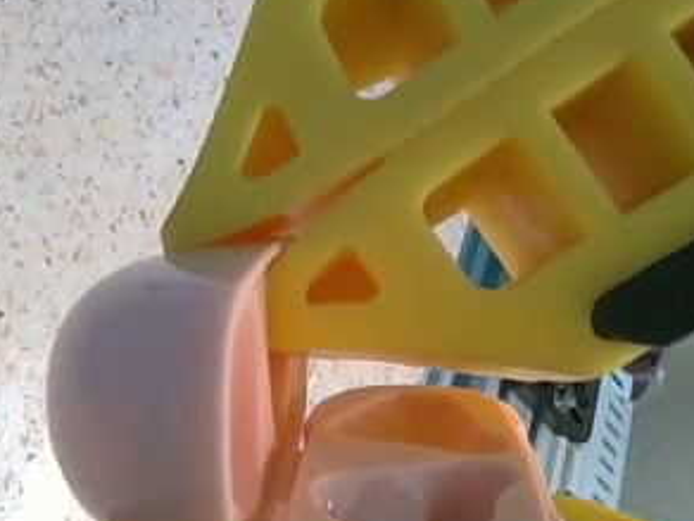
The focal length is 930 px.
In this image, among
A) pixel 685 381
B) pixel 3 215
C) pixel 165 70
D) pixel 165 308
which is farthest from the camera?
pixel 685 381

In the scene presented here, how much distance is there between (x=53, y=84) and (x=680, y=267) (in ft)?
0.83

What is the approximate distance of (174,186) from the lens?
1.040ft

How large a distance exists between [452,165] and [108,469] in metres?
0.04

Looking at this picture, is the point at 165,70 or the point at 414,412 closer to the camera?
the point at 414,412

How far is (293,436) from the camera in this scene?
0.252 feet

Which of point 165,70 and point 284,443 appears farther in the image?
point 165,70

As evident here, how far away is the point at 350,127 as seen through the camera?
77 millimetres

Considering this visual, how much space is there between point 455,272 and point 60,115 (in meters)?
0.24

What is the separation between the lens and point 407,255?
0.250ft

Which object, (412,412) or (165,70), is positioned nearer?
(412,412)

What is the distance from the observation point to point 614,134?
0.254ft

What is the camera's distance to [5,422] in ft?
0.86

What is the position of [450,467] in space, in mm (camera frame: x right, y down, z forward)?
(8, 15, 70)

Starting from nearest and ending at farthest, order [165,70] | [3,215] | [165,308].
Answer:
[165,308], [3,215], [165,70]

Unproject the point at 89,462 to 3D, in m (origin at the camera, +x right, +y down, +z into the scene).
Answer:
(-0.017, 0.013, 0.063)

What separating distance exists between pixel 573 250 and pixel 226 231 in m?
0.03

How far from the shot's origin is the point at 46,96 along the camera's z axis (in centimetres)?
28.7

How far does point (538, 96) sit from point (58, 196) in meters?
0.23

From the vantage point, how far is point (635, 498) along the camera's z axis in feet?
1.69

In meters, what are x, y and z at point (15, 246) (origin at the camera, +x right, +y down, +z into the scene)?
(-0.095, -0.004, 0.271)

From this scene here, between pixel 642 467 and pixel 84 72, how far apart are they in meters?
0.39

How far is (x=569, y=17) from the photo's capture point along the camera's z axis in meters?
0.07
